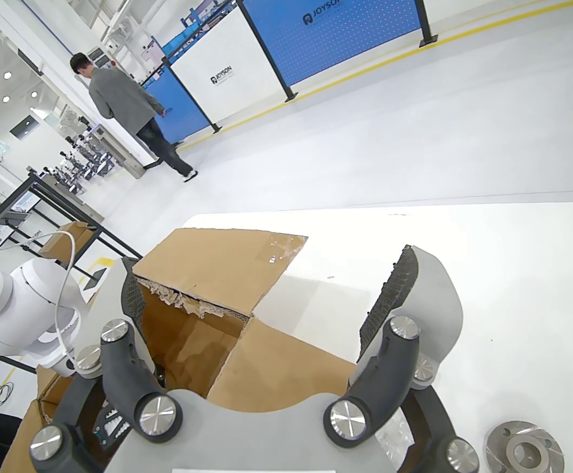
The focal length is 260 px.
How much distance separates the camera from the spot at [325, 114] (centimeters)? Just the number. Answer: 231.0
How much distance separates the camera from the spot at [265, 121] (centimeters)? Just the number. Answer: 299.9
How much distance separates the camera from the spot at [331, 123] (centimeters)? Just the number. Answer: 215.7
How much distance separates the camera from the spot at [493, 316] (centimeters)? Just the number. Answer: 29.9
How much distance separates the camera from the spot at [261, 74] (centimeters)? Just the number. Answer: 297.2
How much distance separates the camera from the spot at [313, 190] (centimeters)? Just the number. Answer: 168.2
